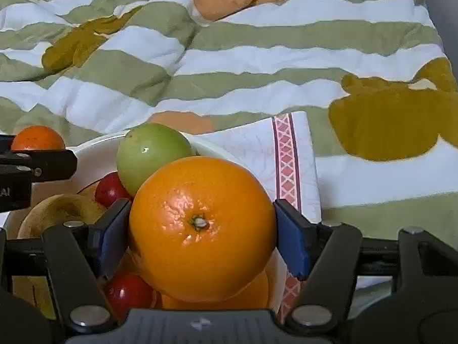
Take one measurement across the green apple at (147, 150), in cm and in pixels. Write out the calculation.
Real size ~ 5.0 cm
Endpoints: (117, 172), (177, 131)
Size in pixels = sqrt((177 - 117)**2 + (172 - 131)**2) = 73 px
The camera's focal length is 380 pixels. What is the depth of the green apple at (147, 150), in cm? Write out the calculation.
Depth = focal length * real size / size in pixels = 380 * 5.0 / 73 = 26.0 cm
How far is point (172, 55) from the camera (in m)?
0.662
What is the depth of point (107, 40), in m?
0.657
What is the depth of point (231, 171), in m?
0.126
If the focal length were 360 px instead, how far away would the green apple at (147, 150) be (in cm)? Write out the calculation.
Depth = focal length * real size / size in pixels = 360 * 5.0 / 73 = 24.7 cm
